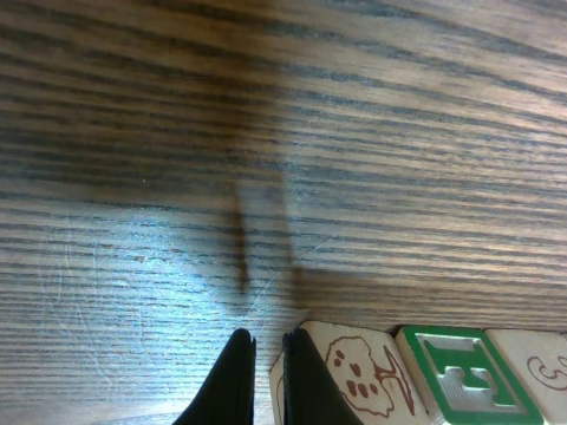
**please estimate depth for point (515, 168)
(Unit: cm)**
8.7cm

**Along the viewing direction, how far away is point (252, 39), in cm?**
6.3cm

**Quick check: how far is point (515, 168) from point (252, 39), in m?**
0.064m

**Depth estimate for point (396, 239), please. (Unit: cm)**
9.4cm

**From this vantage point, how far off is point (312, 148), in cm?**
7.6cm

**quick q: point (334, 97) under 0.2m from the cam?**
yes

